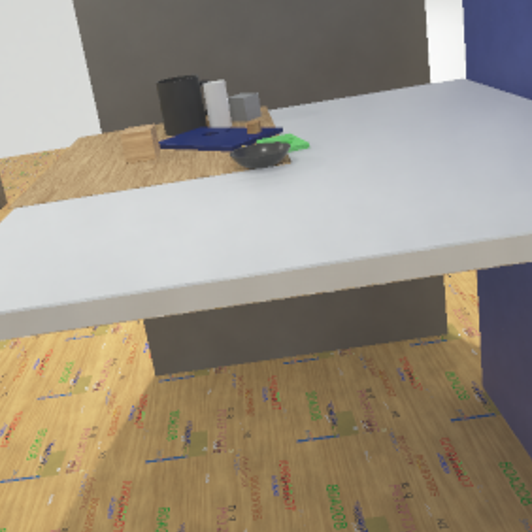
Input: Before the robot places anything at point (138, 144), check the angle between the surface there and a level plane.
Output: 90°.
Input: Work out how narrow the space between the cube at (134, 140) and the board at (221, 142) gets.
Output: 2.2 cm.
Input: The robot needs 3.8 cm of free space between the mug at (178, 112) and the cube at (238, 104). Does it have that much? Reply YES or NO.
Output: NO.
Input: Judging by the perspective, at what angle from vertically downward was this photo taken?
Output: 68°.
